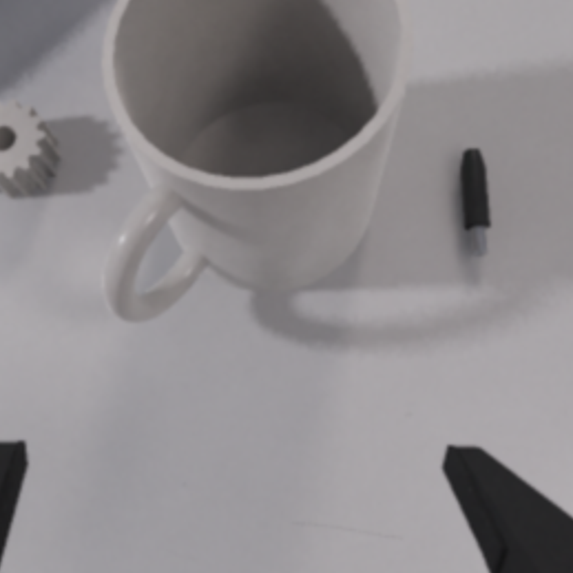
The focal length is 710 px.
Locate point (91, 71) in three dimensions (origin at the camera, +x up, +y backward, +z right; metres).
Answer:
(0.094, -0.304, -0.086)

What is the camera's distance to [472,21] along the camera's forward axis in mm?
306

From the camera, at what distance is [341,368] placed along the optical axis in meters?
0.269

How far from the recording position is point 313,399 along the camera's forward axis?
266 millimetres

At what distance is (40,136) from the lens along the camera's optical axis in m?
0.274

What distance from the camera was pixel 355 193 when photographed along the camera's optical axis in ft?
0.696

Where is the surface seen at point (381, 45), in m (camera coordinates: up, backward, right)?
(0.070, -0.215, 0.026)

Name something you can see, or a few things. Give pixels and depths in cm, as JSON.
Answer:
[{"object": "gear", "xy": [21, 160], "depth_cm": 27.1}, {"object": "plug", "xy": [474, 200], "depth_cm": 27.6}]

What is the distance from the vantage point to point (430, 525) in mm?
254

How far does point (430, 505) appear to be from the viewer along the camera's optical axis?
256mm

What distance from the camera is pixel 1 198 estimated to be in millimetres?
290
